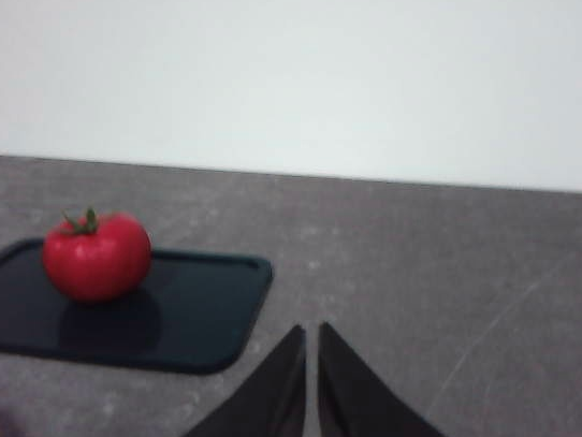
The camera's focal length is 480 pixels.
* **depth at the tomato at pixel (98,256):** 0.38 m
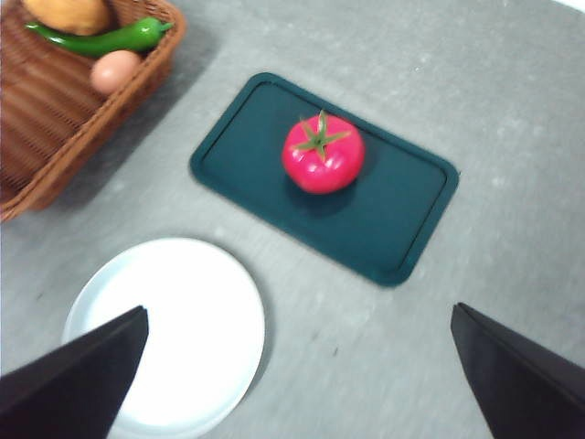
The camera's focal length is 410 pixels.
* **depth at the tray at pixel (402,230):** 0.43 m
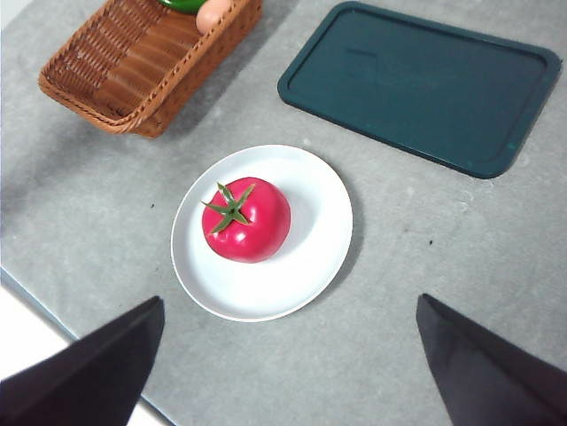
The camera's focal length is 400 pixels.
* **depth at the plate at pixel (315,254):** 0.38 m
